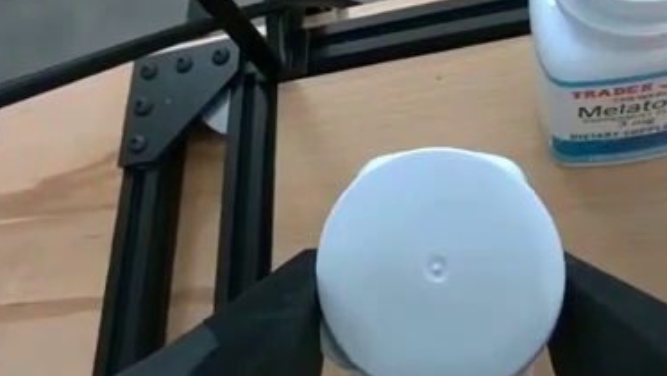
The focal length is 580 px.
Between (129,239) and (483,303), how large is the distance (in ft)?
0.700

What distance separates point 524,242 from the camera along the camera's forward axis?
0.285ft

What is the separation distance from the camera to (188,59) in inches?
11.21

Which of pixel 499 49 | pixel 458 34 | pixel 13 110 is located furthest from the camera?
pixel 13 110

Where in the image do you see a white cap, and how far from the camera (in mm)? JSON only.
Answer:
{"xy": [442, 267], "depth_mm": 88}

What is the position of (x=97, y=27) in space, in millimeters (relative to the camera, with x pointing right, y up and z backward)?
(-618, 423, -1566)

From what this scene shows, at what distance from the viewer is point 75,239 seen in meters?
0.302

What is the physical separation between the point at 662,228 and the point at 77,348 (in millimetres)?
250

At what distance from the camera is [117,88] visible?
1.077 feet

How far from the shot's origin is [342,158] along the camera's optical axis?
0.215m

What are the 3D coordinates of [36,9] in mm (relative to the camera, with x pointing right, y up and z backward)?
(-831, 502, -1681)

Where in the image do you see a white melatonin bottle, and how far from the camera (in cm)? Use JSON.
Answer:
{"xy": [642, 17], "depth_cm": 11.3}

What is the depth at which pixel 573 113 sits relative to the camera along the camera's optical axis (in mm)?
151

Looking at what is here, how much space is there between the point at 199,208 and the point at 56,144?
4.23 inches

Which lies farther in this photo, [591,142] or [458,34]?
[458,34]

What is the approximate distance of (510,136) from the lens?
0.195 metres

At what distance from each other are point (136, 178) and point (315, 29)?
108mm

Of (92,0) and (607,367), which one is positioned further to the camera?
(92,0)

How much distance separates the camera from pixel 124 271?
0.858 feet
